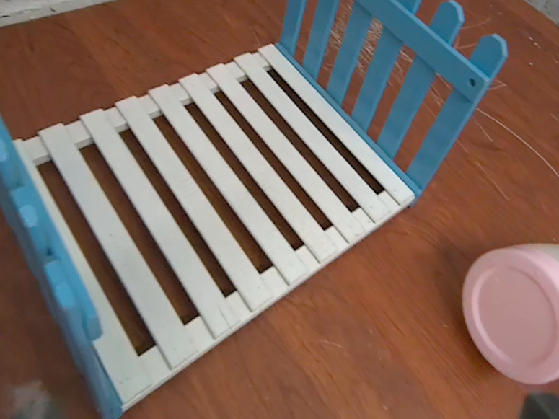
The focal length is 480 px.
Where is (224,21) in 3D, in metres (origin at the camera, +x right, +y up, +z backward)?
(-0.061, 0.198, -0.526)

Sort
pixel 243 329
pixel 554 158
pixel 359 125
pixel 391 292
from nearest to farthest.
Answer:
pixel 243 329 < pixel 391 292 < pixel 359 125 < pixel 554 158

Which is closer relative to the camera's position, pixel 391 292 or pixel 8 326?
pixel 8 326

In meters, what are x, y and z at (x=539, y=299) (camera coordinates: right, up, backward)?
(0.172, -0.054, -0.325)

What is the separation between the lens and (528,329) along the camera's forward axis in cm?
33.1

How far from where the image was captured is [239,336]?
0.35 meters

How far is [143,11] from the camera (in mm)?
510

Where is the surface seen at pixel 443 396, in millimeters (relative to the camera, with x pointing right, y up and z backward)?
(116, -120, -358)

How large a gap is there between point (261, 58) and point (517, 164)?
28.2 cm

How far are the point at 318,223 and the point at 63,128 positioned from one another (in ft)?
0.71

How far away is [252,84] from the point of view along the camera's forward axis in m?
0.47

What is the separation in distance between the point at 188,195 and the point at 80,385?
13.8 cm

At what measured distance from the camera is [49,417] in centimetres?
9.9

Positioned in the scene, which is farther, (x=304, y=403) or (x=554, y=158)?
(x=554, y=158)

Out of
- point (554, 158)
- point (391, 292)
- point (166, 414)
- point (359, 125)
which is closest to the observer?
point (166, 414)

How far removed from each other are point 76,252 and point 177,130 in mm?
122

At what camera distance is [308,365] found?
354 millimetres

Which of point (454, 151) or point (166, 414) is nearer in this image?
point (166, 414)

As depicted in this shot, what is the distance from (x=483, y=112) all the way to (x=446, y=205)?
0.465 feet

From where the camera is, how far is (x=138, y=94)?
17.68 inches

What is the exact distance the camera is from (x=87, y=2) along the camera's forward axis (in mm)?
521

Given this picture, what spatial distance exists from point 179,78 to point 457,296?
31.3 cm

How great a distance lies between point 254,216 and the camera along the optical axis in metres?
0.39
